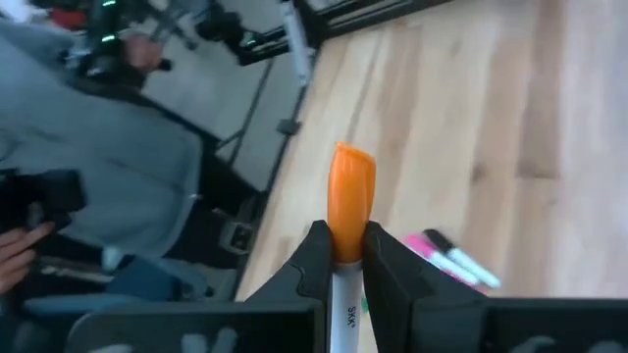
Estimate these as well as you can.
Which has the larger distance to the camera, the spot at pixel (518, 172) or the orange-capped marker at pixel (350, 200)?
The spot at pixel (518, 172) is the farther one.
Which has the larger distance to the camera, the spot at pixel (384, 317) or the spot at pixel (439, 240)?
The spot at pixel (439, 240) is the farther one.
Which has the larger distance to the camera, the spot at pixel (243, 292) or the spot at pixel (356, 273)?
The spot at pixel (243, 292) is the farther one.
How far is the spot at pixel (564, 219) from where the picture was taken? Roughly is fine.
That's 29cm.
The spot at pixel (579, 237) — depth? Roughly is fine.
Roughly 28cm from the viewpoint.
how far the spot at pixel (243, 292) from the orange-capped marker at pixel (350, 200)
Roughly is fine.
About 47cm.
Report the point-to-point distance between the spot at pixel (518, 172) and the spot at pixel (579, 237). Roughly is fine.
The distance is about 8cm.
